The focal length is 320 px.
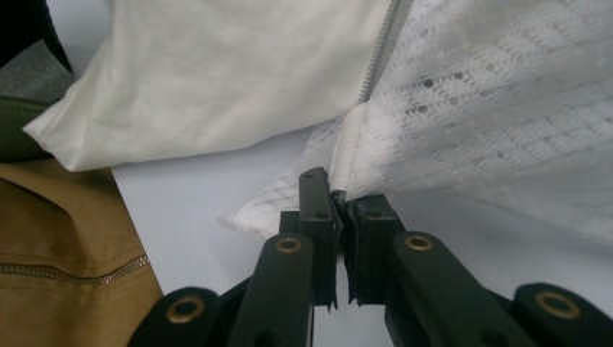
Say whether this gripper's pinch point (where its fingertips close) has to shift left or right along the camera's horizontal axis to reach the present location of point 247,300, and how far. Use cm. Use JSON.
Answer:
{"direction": "left", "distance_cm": 1.9}

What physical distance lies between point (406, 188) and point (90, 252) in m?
0.245

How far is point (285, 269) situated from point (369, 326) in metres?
0.109

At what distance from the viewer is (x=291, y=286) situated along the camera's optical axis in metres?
0.059

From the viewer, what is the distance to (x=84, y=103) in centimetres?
19.1

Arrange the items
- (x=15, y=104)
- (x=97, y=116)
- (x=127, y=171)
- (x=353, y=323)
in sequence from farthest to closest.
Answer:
(x=15, y=104) → (x=127, y=171) → (x=97, y=116) → (x=353, y=323)

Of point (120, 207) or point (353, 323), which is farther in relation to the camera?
point (120, 207)

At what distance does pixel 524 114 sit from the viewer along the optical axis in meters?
0.085

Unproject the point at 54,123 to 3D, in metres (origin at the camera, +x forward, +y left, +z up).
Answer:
(0.193, 0.156, 0.031)

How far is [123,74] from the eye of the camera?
17.0cm

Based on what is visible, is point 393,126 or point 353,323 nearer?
point 393,126

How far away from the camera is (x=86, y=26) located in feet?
0.935

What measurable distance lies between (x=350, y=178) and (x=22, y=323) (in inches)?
8.78

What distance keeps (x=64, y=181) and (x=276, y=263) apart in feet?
0.839

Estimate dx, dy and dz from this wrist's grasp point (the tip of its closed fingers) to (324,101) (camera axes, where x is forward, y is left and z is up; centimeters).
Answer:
(4.9, -0.1, 4.3)

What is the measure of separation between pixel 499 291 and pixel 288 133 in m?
0.143

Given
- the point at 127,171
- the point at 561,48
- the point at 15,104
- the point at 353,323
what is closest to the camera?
the point at 561,48

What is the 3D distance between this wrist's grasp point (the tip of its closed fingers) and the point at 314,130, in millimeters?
75

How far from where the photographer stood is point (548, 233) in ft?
0.509

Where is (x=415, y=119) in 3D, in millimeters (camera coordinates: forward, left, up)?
(88, -31, 15)

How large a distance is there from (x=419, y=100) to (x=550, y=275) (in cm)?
12.6

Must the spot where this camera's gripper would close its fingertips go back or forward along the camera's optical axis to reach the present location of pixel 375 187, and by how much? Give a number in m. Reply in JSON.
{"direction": "back", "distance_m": 0.020}

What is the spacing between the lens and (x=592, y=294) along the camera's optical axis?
5.67 inches

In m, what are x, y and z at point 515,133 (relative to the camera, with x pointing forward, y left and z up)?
(0.088, -0.059, 0.011)

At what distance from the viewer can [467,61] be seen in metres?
0.082

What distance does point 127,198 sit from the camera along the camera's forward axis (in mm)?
209

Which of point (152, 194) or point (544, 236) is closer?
point (544, 236)
